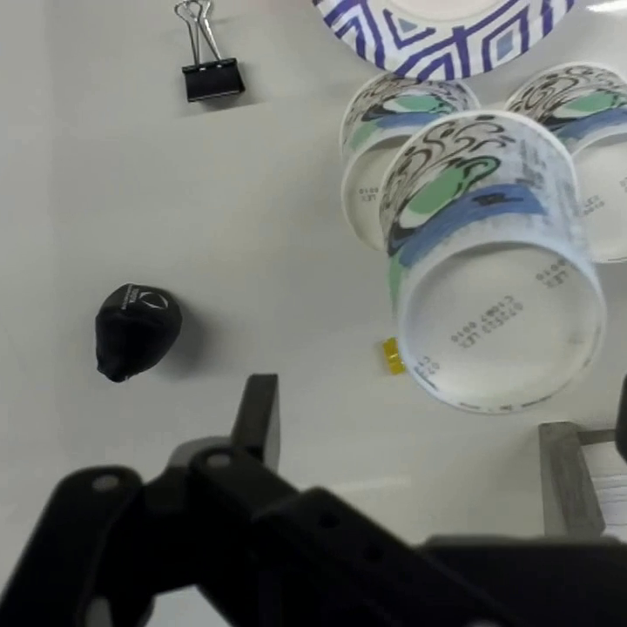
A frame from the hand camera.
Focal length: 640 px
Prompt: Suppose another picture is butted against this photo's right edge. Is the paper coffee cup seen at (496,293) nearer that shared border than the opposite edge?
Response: Yes

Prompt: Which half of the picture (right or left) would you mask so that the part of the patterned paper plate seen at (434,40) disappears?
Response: Right

